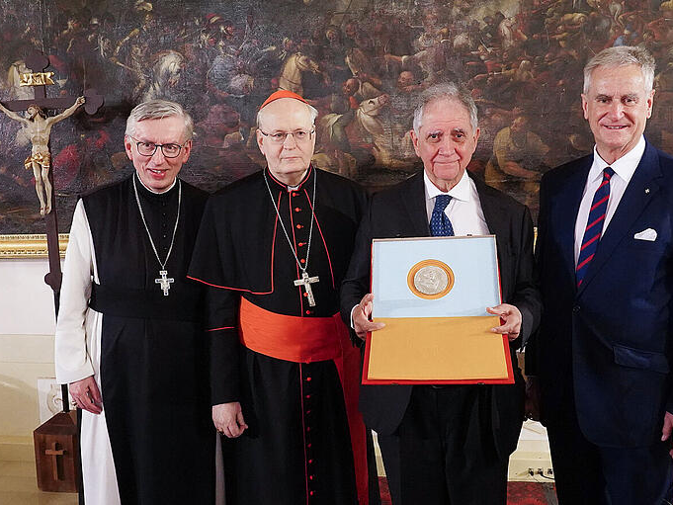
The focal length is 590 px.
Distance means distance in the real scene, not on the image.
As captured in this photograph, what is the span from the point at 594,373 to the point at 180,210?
1.82m

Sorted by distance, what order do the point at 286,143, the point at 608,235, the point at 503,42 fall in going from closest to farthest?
the point at 608,235 < the point at 286,143 < the point at 503,42

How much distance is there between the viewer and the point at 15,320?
408 centimetres

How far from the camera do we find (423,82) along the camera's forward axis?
3352 mm

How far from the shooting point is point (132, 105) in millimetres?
3661

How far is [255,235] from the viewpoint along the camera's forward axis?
2444 millimetres

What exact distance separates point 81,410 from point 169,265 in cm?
88

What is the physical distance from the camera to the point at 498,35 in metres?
3.26

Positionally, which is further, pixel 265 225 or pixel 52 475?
pixel 52 475

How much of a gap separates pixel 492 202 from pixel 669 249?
607mm

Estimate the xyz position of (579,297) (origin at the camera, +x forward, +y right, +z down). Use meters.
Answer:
(2.02, 0.85, 0.16)

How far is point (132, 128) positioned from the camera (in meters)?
2.56

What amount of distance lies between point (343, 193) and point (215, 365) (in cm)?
88

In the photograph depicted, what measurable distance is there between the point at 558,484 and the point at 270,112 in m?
1.83

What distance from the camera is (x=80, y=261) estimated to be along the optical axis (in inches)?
104

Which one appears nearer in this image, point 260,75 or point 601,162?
point 601,162

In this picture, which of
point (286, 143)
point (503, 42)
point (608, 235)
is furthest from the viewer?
point (503, 42)

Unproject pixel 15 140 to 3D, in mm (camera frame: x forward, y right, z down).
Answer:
(3845, -2006, -700)

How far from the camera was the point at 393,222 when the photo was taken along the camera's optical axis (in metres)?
2.13

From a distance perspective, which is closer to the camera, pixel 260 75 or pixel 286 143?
pixel 286 143

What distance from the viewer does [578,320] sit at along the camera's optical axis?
203cm

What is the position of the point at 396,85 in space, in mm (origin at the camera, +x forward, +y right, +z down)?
(3377, 347, -957)

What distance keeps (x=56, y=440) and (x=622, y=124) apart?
344 centimetres
